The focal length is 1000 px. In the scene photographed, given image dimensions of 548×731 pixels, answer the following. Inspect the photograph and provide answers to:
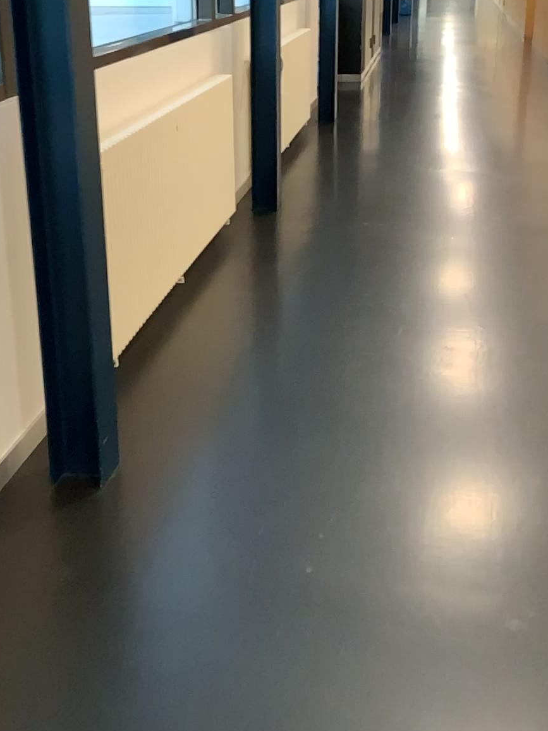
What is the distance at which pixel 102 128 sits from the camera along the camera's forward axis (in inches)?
143

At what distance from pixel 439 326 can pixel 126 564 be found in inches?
74.9

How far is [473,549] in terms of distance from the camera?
2609mm

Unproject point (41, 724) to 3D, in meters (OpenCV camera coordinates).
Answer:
(-0.46, 0.70, 2.05)

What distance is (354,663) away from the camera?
7.29 feet

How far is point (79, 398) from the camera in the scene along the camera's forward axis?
2823 millimetres

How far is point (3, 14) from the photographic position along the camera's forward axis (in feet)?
8.95

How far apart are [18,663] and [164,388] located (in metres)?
1.45

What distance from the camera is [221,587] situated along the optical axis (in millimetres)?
2470

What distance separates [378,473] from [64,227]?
114 cm

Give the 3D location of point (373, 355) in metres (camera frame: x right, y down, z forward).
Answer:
(0.37, -0.04, 3.77)

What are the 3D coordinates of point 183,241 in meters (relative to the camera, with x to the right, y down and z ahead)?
(-0.42, -0.57, 4.62)

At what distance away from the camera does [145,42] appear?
404 centimetres

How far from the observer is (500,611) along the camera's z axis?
2.39 metres

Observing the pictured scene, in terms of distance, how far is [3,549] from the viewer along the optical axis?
8.57 ft
